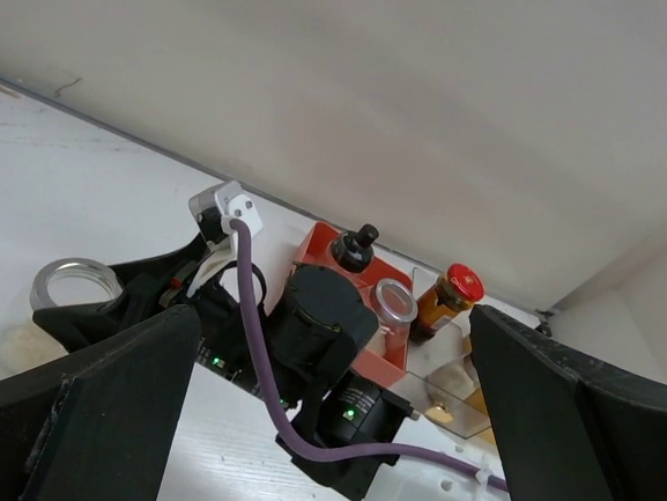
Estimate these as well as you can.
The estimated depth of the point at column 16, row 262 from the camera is 46.5 cm.
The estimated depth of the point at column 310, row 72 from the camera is 62.4 cm.
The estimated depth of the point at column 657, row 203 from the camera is 81.3 cm.
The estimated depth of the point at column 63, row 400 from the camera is 7.9 cm.
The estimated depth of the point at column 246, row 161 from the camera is 72.1 cm.
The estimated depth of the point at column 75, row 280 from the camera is 39.1 cm.
